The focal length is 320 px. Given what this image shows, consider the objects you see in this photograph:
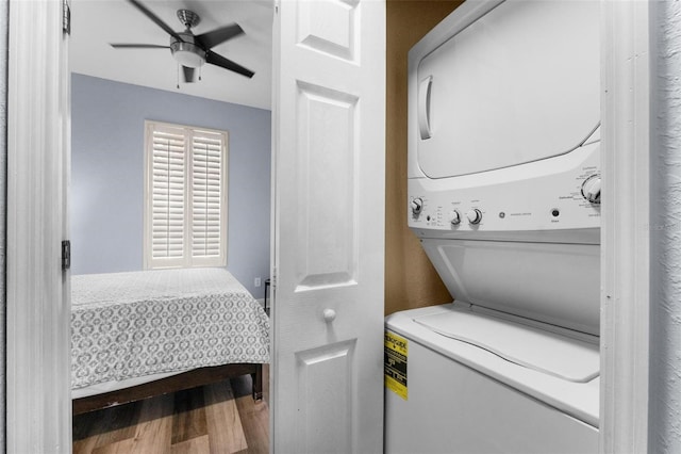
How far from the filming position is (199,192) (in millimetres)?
4098

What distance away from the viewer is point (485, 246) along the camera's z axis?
104cm

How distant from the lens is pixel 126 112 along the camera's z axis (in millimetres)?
3719

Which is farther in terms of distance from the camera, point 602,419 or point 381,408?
point 381,408

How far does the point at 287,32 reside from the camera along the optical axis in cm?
100

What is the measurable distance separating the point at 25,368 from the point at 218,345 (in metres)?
1.47

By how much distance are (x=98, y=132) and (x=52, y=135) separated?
3.65 metres

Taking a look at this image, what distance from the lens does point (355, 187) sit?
1.15 meters

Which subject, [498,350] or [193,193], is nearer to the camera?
[498,350]

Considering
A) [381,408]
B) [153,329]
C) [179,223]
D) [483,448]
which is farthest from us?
[179,223]

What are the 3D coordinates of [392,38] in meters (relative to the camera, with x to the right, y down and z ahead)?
(0.21, -0.77, 1.33)

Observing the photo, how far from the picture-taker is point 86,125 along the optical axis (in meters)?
3.53

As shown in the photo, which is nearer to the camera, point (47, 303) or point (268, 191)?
point (47, 303)

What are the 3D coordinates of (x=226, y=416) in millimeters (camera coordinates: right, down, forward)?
(-713, 1177, 2018)

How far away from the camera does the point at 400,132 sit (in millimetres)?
1345

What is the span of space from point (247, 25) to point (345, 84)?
1958 mm

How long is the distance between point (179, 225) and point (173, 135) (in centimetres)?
109

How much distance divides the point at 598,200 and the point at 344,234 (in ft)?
2.29

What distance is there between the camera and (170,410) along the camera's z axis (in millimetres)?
2070

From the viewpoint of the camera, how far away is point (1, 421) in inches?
24.7

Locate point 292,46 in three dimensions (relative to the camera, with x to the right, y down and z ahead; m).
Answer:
(-0.15, -0.56, 1.01)

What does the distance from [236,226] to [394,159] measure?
3.40 m

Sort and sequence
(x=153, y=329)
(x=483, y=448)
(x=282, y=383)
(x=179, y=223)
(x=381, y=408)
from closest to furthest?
(x=483, y=448) < (x=282, y=383) < (x=381, y=408) < (x=153, y=329) < (x=179, y=223)
